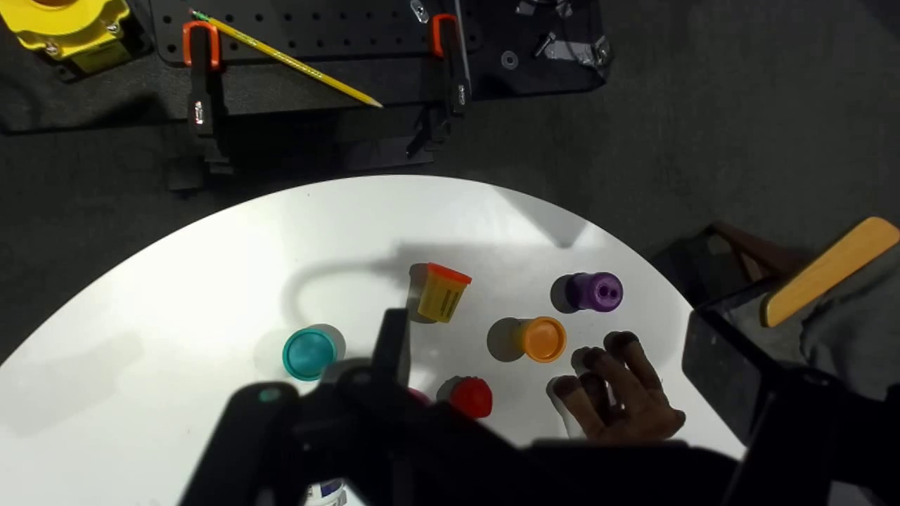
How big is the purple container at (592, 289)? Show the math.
Actual size ≈ 6.4 cm
Edge pixels: (565, 292), (622, 292)
Apparent size = 622 - 565 = 57 px
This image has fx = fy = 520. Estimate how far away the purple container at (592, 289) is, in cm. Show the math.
Depth = focal length · actual size / apparent size = 520 · 6.4 / 57 = 58.4 cm
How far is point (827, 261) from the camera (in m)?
0.871
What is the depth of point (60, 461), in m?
0.491
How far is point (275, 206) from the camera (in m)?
0.543
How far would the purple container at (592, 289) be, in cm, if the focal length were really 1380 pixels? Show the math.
Depth = focal length · actual size / apparent size = 1380 · 6.4 / 57 = 154.9 cm
